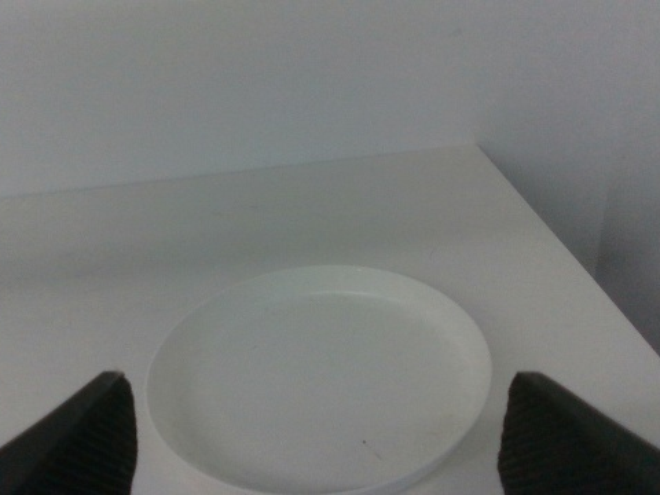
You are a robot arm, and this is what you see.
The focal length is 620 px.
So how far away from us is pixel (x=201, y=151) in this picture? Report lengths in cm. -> I'd say 62.9 cm.
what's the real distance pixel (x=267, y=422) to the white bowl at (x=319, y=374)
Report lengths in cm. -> ~4.5 cm
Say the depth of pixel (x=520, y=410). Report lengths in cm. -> I'd say 11.3 cm.
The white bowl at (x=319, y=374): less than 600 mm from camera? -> Yes.
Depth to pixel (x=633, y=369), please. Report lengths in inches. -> Its depth is about 13.7 in.
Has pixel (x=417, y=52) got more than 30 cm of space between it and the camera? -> Yes.
